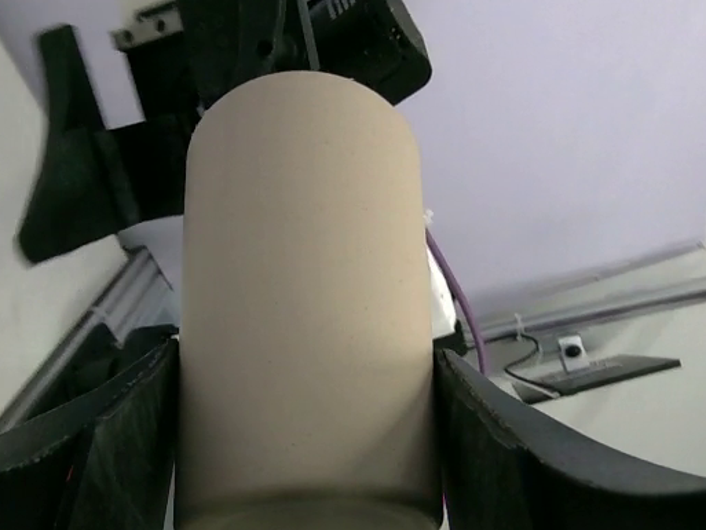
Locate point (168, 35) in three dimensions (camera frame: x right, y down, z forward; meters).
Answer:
(-0.089, -0.110, 0.260)

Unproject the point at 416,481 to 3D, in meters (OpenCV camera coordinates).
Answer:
(0.013, 0.044, 0.109)

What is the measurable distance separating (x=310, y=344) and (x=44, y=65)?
230 millimetres

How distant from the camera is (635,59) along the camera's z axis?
729mm

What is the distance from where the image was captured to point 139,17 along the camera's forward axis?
0.859 feet

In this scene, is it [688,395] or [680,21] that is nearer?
[680,21]

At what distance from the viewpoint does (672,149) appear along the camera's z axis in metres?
0.797

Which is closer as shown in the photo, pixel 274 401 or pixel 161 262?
pixel 274 401

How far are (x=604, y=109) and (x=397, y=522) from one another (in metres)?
0.779

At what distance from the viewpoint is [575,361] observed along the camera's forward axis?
873 mm

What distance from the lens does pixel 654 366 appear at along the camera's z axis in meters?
0.731

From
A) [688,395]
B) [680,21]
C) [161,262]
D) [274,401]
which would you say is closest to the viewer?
[274,401]

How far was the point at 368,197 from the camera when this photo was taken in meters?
0.137

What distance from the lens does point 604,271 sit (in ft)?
2.950

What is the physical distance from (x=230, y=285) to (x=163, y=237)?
0.784 meters

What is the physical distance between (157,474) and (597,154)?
815mm

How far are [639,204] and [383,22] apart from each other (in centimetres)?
69.5

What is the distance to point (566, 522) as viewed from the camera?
5.9 centimetres

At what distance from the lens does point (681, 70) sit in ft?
2.430

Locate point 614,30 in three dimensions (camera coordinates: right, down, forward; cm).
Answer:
(33.3, -29.8, 71.0)

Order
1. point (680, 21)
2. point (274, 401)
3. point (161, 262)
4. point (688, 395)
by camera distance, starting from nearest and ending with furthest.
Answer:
point (274, 401)
point (680, 21)
point (161, 262)
point (688, 395)

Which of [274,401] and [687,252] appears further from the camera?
[687,252]

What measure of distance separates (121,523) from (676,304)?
3.026 ft
